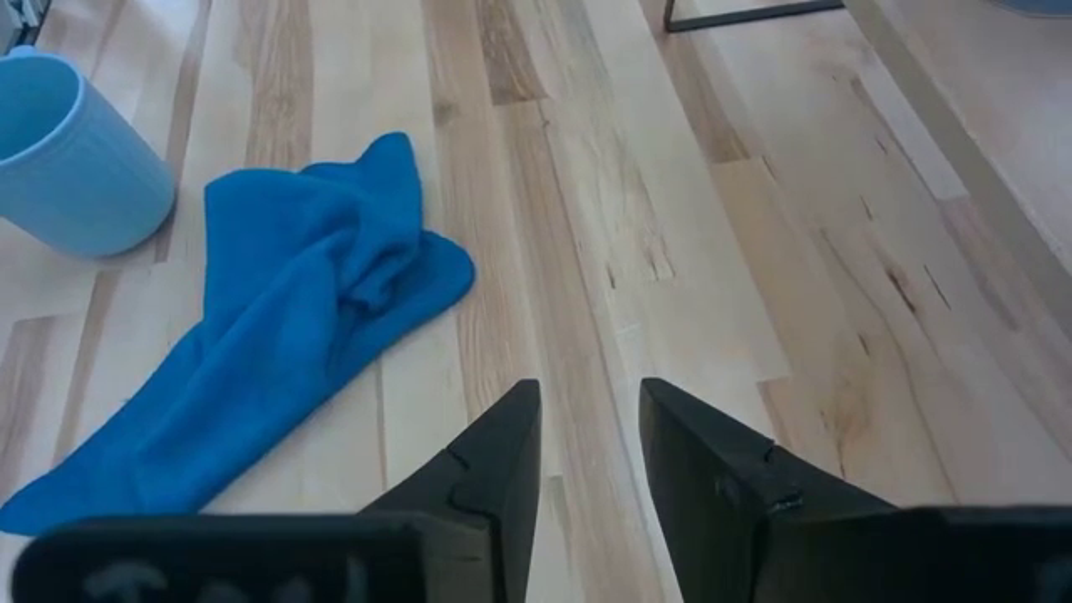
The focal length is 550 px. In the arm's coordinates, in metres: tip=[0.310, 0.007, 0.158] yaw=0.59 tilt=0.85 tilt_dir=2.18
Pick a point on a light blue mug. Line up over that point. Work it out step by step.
Light blue mug: at (87, 183)
Spot straight below the gripper: (570, 513)
Error right in the image ≈ -0.262 m
Error up in the image ≈ 0.164 m
Image right, in the arm's axes = (cos(yaw), sin(yaw)) = (cos(0.59), sin(0.59)) = (0.831, 0.556)
Image up, in the arm's axes = (-sin(yaw), cos(yaw)) = (-0.556, 0.831)
Move = error right · image right + error up · image up = -0.262 · (0.831, 0.556) + 0.164 · (-0.556, 0.831) = (-0.309, -0.009) m
New position = tip + move = (0.310, 0.007) + (-0.309, -0.009) = (0.001, -0.002) m
Distance to move = √((-0.309)² + (-0.009)²) = 0.309 m
Lined up to begin with (within 0.02 m)? 0.309 ≥ 0.02, so no
